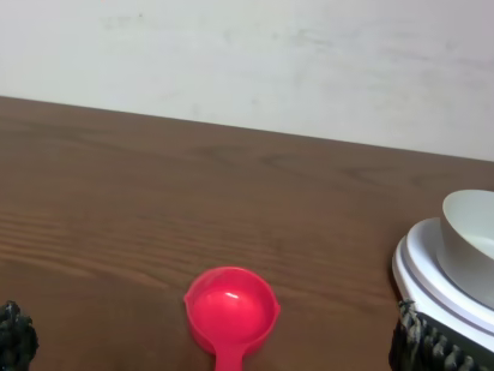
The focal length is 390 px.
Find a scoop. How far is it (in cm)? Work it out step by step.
Location: (233, 309)
Edges: (200, 345), (271, 328)
Span in the image = sqrt((271 - 200)**2 + (345 - 328)**2) = 73 px
Real span ~ 5.0 cm
Distance = focal length * real span / span in the image = 390 * 5.0 / 73 = 26.7 cm
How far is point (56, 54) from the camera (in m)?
0.575
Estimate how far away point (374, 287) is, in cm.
34.4
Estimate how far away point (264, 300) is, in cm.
28.4
